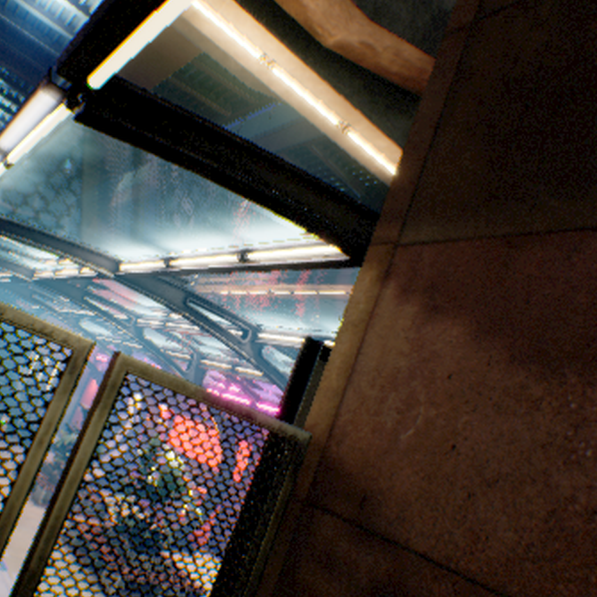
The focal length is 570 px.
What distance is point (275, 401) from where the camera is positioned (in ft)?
75.1

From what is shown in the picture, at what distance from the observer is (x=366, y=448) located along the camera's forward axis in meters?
2.82

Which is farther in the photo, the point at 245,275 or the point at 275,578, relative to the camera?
the point at 245,275

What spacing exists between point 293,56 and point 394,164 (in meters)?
4.12

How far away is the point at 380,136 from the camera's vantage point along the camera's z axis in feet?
46.2

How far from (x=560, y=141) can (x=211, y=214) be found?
30607 millimetres

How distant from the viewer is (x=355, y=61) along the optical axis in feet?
43.4

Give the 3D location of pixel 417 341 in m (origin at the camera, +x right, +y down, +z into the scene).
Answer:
(0.57, 0.22, 2.89)

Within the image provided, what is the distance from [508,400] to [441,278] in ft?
2.52

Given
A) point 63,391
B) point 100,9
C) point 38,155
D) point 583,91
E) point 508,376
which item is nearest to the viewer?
point 63,391

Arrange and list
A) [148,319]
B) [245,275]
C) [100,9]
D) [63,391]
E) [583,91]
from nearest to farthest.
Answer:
[63,391]
[583,91]
[100,9]
[148,319]
[245,275]

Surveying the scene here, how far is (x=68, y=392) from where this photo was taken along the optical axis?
2214 mm

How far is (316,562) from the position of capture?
2724 mm

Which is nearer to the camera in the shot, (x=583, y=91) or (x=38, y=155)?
(x=583, y=91)

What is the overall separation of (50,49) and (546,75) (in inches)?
867

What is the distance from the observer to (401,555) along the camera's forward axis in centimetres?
243

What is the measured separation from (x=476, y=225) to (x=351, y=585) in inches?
71.2

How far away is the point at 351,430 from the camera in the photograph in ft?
9.63

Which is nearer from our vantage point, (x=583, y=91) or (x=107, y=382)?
(x=107, y=382)

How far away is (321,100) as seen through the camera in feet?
44.3

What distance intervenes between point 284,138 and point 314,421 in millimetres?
20876

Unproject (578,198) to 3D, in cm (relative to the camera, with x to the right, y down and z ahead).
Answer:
(118, -42, 261)

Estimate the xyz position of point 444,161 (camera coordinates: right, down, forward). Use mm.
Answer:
(795, -758, 3334)
